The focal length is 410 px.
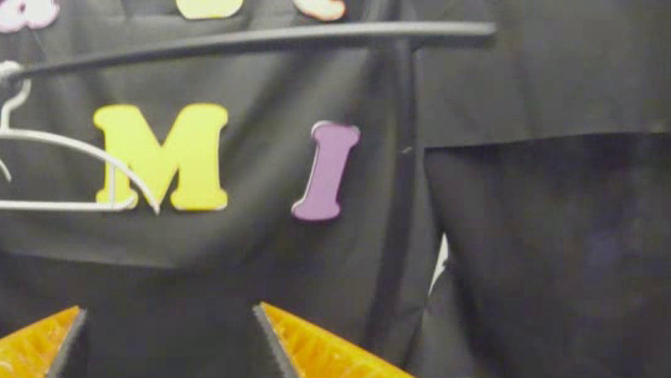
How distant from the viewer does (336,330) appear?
1113mm

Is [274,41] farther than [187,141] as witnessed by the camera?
No

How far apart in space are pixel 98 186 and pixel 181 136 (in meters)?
0.27

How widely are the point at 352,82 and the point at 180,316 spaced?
2.865 ft

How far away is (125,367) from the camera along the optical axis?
0.98 meters

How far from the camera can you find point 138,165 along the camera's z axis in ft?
2.95

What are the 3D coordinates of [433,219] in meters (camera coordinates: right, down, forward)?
(0.280, 0.097, 1.086)

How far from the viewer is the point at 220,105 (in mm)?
963

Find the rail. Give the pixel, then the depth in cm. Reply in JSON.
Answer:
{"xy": [241, 40], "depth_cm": 25.3}

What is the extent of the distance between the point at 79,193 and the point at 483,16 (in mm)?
1172

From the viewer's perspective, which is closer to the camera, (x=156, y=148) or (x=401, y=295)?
(x=156, y=148)

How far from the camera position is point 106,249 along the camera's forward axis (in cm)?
88.9

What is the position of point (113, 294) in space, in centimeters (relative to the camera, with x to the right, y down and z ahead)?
(-56.6, 34.0, 91.0)

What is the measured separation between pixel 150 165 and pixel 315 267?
548 millimetres

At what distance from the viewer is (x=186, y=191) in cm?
94.3

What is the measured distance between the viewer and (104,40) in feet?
2.80

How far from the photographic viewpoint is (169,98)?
0.93 metres

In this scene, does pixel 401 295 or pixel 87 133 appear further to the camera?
pixel 401 295
